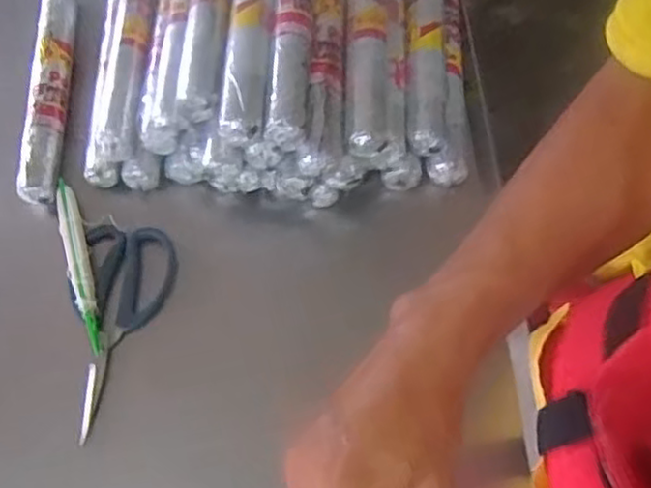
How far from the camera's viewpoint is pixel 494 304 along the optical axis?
14.60 inches

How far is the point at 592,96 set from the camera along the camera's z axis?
411 mm

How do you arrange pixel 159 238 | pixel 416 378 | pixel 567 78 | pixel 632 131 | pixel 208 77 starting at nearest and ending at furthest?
pixel 416 378, pixel 632 131, pixel 208 77, pixel 159 238, pixel 567 78

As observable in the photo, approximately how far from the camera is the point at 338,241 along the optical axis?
0.722 meters

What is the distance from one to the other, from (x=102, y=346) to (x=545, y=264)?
37.6 centimetres

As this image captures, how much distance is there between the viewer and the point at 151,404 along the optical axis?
612 millimetres

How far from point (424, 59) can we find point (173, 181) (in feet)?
0.866

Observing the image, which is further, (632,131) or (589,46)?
(589,46)

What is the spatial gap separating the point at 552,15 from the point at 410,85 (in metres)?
1.542

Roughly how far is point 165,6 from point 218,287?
0.285 meters

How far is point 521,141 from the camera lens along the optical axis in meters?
1.967

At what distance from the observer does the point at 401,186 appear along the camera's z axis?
2.135 feet

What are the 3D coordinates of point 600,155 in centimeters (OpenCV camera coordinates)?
(14.7, -4.9, 39.5)

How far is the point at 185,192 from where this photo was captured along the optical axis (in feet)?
2.199

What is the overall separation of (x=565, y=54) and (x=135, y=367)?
175.4cm

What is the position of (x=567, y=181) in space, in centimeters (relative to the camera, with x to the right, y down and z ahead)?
(13.0, -3.5, 39.6)

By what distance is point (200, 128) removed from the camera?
0.610 metres

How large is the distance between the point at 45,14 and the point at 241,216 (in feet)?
1.026

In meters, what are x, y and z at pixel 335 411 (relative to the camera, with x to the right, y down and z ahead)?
(0.004, 0.083, 0.360)

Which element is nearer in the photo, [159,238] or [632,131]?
[632,131]

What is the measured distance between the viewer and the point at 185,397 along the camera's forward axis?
0.637m

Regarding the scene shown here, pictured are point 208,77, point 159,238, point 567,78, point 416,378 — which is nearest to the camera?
point 416,378
